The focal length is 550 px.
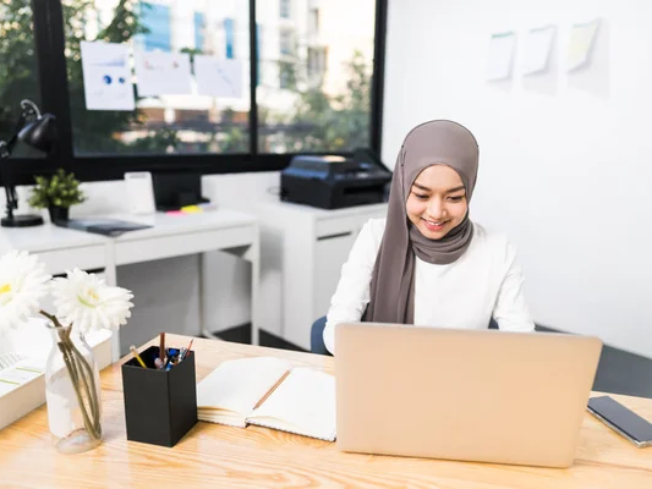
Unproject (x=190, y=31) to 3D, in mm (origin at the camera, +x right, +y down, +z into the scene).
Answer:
(-696, -1095, 2826)

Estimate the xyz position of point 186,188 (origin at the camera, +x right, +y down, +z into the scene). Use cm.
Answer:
(-69, -27, 271)

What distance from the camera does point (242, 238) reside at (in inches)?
98.4

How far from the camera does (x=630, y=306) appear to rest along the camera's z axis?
107 inches

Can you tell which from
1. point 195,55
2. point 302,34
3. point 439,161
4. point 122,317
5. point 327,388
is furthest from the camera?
point 302,34

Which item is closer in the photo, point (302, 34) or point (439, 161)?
point (439, 161)

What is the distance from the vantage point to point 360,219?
2981 millimetres

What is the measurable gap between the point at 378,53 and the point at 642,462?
3.20 metres

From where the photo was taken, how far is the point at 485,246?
1476mm

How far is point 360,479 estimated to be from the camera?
0.81 m

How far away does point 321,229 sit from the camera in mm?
2803

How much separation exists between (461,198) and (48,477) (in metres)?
1.00

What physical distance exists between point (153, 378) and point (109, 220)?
5.20 ft

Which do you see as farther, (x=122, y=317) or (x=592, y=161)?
(x=592, y=161)

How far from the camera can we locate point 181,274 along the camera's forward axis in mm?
2938

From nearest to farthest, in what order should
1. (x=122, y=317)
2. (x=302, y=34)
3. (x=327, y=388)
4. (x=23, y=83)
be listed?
1. (x=122, y=317)
2. (x=327, y=388)
3. (x=23, y=83)
4. (x=302, y=34)

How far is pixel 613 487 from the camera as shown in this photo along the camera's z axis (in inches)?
31.7

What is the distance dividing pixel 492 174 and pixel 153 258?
198cm

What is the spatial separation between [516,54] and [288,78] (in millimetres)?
1286

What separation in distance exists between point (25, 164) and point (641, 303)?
288 cm

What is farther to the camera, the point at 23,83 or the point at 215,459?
the point at 23,83

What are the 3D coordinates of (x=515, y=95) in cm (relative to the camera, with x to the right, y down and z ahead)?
(103, -81, 301)

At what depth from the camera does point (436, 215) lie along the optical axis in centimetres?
131
